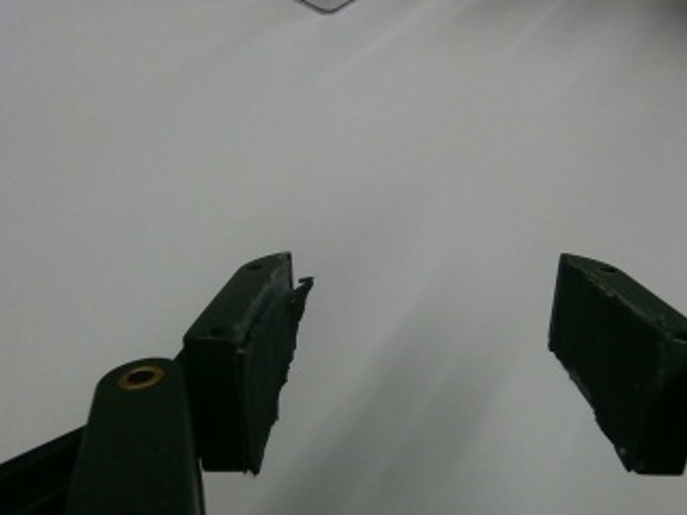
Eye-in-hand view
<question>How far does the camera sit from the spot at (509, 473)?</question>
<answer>About 16 cm</answer>
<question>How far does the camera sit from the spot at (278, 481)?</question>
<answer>About 16 cm</answer>
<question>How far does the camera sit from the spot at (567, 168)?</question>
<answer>About 24 cm</answer>
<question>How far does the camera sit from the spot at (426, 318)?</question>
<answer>About 20 cm</answer>
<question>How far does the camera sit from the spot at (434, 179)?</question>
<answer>About 24 cm</answer>
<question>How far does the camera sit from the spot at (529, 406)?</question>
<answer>About 18 cm</answer>
